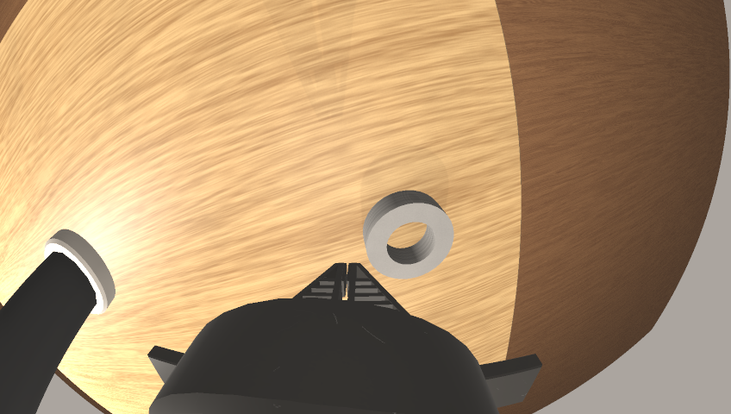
> Does the surface at (201,79) appear deeper in the image than the surface at (180,234)? Return a boolean.
False
> which one closer to camera, the surface at (472,128) or the surface at (537,300)?
surface at (472,128)
> How far off is the surface at (201,109) from whoever took this picture (inches)?
5.4
> Can you tell how far the surface at (246,124) is from the camera (inches)?
5.7
> At what distance from the camera does the surface at (309,130) appear (inches)?
6.0
